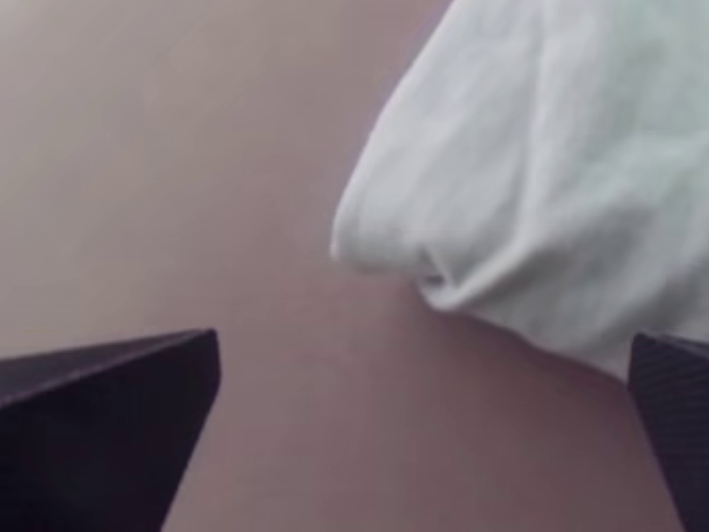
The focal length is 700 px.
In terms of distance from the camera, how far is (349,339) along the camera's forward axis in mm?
202

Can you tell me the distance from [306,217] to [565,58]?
9.8 cm

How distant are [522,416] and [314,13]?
15.3 cm

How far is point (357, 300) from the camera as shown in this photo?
0.204 meters

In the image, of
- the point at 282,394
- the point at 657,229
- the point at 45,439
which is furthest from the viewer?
the point at 282,394

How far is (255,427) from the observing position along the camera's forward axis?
0.202 metres

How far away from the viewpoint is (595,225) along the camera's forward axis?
136mm

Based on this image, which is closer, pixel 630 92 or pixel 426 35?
pixel 630 92

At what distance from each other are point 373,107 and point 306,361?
8.3 cm

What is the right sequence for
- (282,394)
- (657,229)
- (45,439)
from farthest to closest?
(282,394) > (657,229) > (45,439)

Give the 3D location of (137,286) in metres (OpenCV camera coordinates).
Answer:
(-0.072, 0.008, 0.226)

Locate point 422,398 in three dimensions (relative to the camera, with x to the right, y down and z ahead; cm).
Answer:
(1.8, 3.7, 19.2)

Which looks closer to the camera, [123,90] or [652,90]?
[652,90]

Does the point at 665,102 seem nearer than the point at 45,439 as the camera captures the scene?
No

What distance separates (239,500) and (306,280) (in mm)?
69

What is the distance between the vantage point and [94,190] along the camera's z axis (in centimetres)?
24.2

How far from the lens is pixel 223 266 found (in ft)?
0.720

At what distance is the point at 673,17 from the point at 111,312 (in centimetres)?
19.0

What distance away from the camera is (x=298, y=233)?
0.707 ft

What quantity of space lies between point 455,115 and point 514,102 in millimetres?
14

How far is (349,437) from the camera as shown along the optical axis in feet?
0.637

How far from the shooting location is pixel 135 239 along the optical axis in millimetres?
231

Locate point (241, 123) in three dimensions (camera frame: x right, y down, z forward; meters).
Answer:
(-0.039, -0.047, 0.232)
